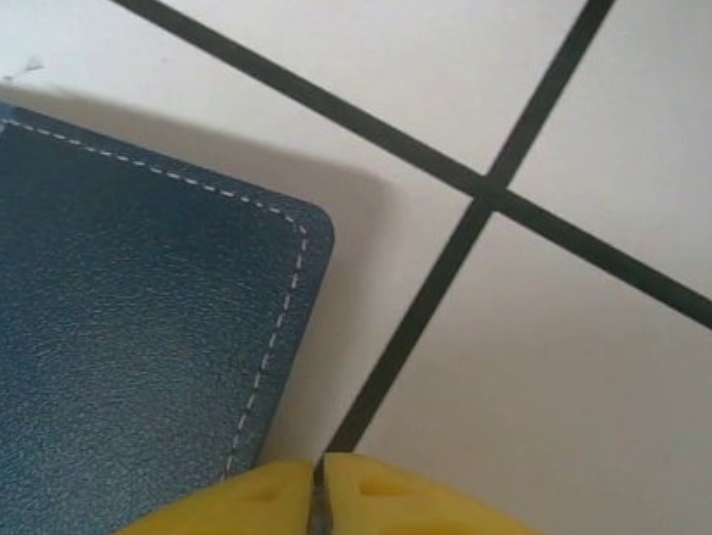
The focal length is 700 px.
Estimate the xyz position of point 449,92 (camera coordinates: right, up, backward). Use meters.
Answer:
(0.015, 0.028, -0.111)

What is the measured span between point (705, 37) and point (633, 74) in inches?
0.47

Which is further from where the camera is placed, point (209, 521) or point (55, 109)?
point (55, 109)

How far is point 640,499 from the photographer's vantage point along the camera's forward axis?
0.107 meters

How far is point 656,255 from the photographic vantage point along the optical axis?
0.356ft

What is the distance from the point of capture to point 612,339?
10.9 centimetres

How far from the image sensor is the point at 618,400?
4.26 inches

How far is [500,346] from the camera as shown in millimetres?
110

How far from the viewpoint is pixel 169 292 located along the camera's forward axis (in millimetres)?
103

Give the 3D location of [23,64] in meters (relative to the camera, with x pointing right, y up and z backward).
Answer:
(-0.059, 0.036, -0.117)

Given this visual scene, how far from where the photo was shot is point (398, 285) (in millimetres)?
111

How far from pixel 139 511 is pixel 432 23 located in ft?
0.291

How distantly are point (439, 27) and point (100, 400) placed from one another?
0.079 metres

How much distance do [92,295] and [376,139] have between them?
0.051 metres

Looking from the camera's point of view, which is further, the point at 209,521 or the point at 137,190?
the point at 137,190

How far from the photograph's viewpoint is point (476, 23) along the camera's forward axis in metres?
0.112

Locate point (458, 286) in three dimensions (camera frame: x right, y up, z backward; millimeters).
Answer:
(16, -3, -110)

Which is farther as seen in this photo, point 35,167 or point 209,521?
point 35,167

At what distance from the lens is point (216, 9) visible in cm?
11.5

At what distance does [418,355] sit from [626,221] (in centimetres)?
3.8

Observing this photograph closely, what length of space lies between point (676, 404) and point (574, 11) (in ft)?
0.205
